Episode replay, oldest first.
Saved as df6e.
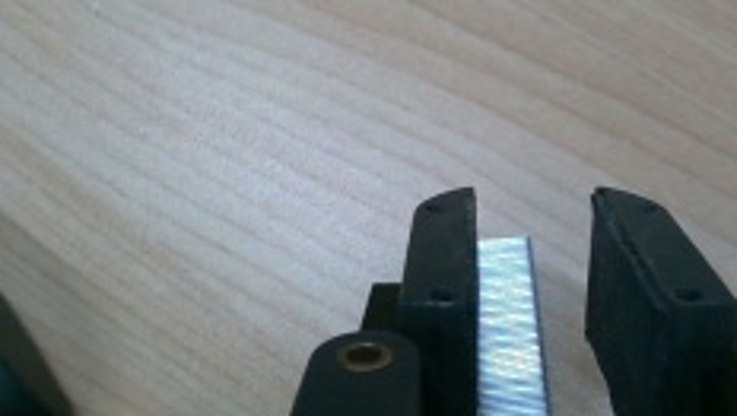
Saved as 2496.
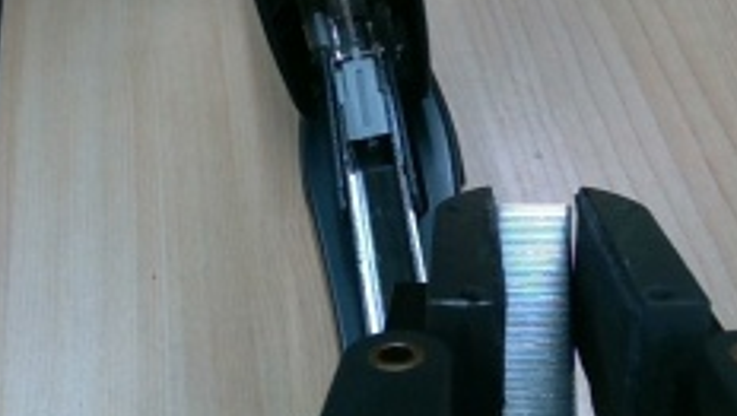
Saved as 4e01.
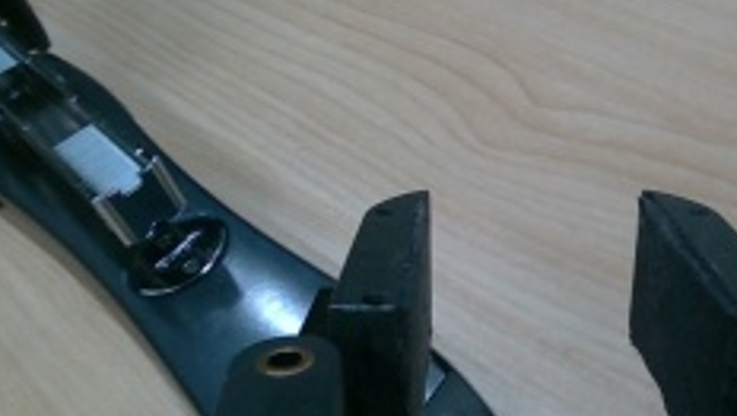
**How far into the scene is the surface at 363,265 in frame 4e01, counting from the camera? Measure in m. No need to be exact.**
~0.08 m

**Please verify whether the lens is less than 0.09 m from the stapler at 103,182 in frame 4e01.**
No

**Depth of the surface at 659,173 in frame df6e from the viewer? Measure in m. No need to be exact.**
~0.13 m

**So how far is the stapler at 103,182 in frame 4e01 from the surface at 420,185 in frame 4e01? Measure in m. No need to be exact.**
~0.09 m

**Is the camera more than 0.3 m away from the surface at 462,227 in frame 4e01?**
No

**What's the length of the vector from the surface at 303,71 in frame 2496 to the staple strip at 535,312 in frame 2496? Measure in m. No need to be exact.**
~0.14 m

